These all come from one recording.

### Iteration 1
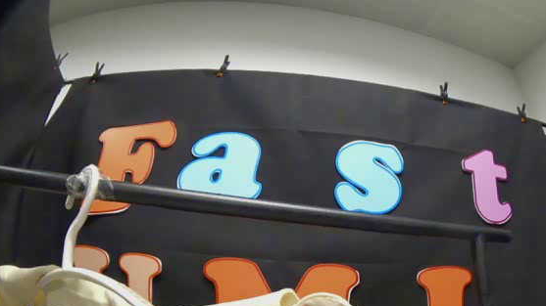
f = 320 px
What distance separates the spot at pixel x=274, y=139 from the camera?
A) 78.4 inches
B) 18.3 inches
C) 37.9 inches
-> C)

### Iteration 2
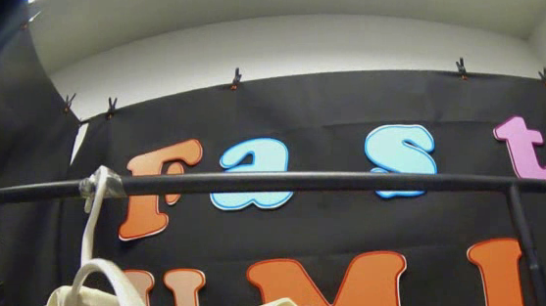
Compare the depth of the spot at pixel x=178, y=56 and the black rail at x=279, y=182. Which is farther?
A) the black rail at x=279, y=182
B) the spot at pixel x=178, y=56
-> B)
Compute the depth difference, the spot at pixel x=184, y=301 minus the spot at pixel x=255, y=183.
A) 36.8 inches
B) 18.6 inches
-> B)
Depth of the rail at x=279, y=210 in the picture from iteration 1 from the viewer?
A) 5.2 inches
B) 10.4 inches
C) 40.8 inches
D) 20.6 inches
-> B)
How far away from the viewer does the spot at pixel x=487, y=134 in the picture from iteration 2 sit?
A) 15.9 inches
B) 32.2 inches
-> B)
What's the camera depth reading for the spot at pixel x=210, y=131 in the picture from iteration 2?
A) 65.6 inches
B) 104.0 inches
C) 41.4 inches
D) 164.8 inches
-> C)
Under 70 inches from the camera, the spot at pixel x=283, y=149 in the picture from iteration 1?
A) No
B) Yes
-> B)
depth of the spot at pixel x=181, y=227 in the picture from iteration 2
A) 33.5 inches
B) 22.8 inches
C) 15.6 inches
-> A)
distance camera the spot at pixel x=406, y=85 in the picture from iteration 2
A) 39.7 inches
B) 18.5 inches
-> A)
